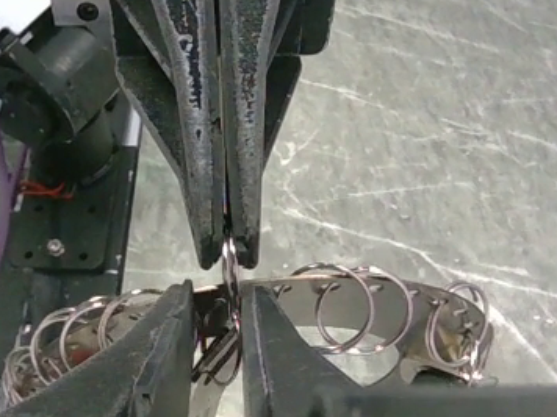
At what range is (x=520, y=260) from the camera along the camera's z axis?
1.669ft

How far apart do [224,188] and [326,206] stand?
0.394 m

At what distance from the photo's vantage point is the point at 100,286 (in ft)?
1.581

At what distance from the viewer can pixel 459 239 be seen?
516 mm

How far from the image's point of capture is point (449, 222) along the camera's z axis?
52.4cm

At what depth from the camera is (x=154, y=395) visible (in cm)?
8.7

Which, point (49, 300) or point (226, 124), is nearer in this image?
point (226, 124)

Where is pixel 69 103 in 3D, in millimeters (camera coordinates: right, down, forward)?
(-131, -65, 419)

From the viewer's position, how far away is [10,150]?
52.9 cm

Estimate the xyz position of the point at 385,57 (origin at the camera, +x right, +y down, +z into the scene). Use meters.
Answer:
(0.095, -0.136, 0.616)

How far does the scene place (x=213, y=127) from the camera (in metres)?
0.135

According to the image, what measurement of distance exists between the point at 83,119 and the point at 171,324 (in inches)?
13.46

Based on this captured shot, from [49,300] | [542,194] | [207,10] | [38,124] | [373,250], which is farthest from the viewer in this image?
[542,194]

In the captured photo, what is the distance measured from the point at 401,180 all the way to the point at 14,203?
0.300m

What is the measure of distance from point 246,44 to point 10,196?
40.7 centimetres

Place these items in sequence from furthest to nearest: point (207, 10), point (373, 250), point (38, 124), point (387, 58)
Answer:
1. point (387, 58)
2. point (373, 250)
3. point (38, 124)
4. point (207, 10)

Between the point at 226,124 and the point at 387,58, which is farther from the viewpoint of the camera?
the point at 387,58

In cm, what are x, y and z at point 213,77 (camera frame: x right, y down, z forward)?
(-1.3, -2.6, 13.5)

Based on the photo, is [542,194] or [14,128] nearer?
[14,128]

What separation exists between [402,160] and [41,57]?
0.951 feet

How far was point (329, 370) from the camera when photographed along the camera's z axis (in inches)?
3.72

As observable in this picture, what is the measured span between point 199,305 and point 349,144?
431 millimetres

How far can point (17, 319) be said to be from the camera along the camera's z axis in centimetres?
46.3
